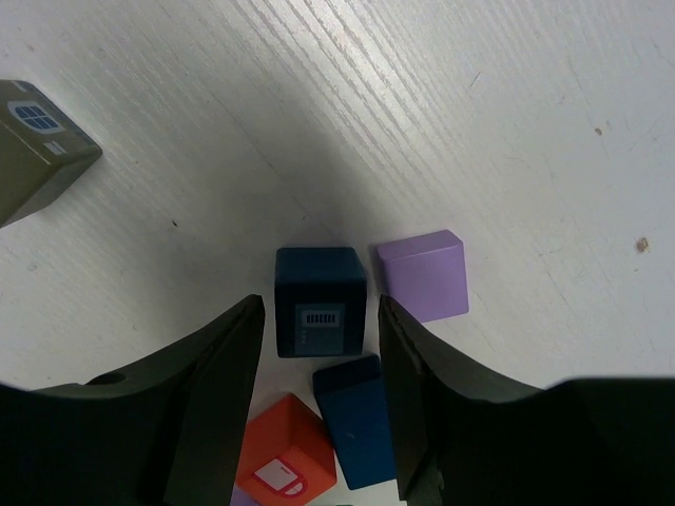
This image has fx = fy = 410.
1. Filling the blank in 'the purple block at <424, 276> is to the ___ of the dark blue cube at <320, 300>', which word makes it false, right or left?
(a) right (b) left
(b)
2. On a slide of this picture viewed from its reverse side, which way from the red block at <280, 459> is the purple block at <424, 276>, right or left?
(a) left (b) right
(a)
